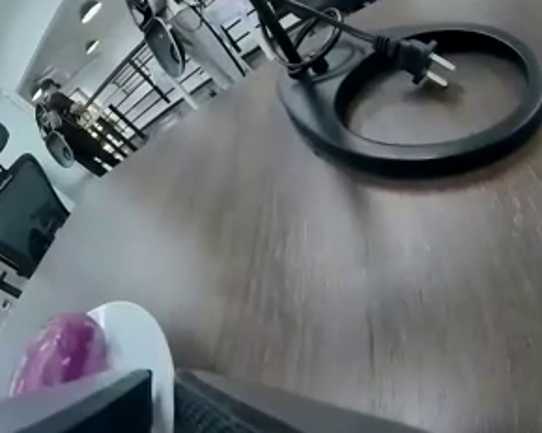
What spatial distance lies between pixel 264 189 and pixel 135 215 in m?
0.181

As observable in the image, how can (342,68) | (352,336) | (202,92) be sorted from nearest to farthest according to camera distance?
1. (352,336)
2. (342,68)
3. (202,92)

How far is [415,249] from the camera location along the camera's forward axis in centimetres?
12.4

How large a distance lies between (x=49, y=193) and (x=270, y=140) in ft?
4.567

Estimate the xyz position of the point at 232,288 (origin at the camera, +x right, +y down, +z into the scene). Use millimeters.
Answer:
(-21, 41, 160)

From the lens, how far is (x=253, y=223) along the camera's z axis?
0.617 feet

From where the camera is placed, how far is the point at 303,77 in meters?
0.245

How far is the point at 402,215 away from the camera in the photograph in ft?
0.452

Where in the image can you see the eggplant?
(62, 351)

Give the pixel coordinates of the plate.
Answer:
[135, 335]

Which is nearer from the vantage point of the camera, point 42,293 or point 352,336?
point 352,336

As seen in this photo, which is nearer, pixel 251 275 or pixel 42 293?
pixel 251 275

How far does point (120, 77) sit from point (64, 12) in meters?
1.292

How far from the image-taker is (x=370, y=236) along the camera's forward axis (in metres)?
0.139

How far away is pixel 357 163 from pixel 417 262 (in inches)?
2.70

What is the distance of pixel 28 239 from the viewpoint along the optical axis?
97.4 cm

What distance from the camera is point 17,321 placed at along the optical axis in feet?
1.018

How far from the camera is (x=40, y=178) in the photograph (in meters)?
1.058

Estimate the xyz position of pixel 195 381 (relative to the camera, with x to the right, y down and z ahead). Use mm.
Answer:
(-23, 57, 86)
